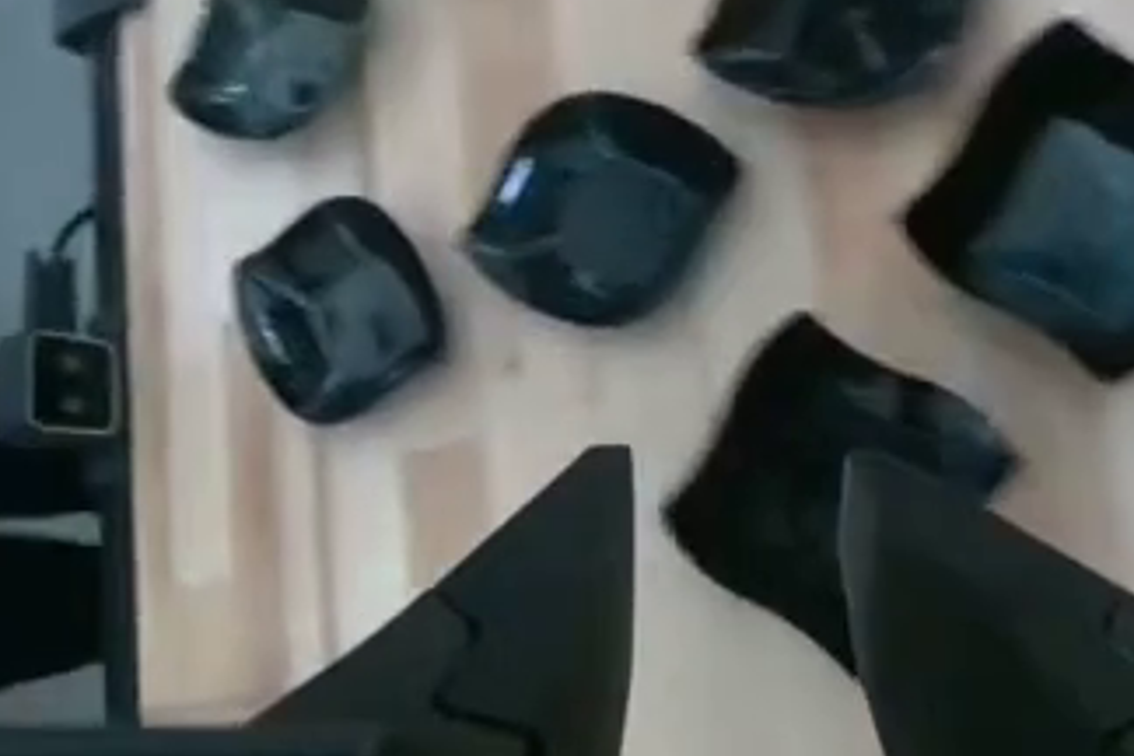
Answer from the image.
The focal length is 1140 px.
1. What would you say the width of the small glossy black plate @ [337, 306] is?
It's about 0.077 m across.
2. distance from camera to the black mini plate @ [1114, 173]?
0.342 m or so.
